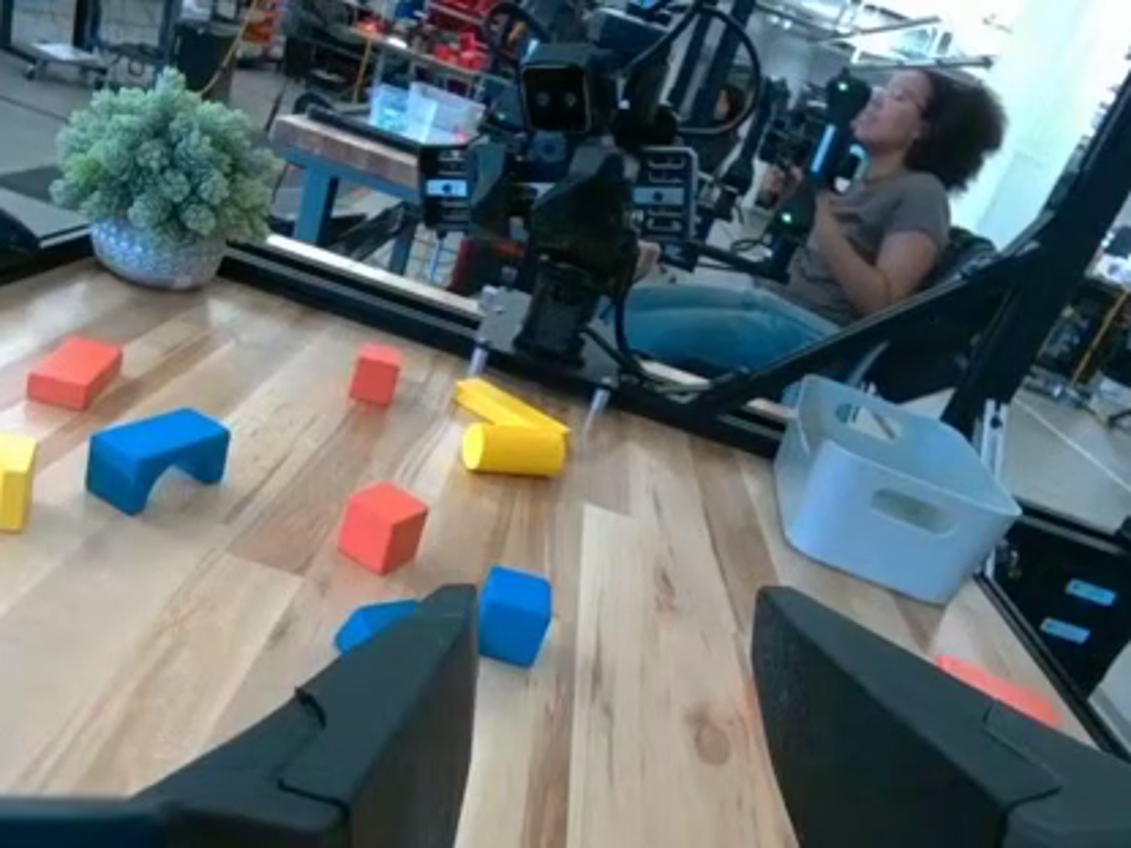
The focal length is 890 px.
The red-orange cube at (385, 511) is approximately 4 cm in width.
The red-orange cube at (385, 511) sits 43 cm from the camera.
